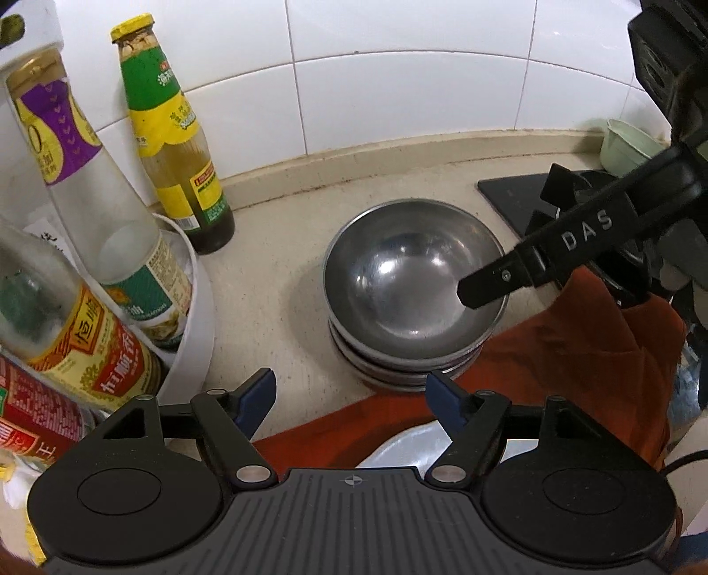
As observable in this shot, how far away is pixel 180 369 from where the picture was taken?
0.716 feet

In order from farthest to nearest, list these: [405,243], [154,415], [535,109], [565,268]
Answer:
1. [535,109]
2. [405,243]
3. [565,268]
4. [154,415]

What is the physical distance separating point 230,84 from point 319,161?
0.481 ft

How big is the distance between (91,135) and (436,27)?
0.367 m

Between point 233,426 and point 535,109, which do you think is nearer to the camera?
point 233,426

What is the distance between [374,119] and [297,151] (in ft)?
0.343

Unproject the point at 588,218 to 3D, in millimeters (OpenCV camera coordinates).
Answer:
(81, -28, 91)

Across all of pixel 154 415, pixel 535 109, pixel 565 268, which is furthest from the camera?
pixel 535 109

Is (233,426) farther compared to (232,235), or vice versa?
(232,235)

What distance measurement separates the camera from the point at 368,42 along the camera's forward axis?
0.929 ft

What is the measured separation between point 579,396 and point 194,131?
419 millimetres

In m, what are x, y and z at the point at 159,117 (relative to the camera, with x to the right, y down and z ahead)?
(-0.165, -0.155, 0.213)

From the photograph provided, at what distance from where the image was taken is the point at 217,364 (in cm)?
27.4

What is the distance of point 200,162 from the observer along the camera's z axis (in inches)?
10.75

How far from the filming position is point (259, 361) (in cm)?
27.6

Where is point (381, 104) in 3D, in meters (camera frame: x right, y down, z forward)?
(0.034, -0.241, 0.354)

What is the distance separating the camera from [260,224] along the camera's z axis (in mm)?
376

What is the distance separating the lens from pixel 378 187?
0.406m

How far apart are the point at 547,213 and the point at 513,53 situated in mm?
235

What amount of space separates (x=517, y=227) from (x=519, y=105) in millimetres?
227

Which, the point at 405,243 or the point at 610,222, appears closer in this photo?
the point at 610,222

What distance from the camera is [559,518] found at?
4.2cm

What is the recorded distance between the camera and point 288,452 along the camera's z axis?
0.747ft
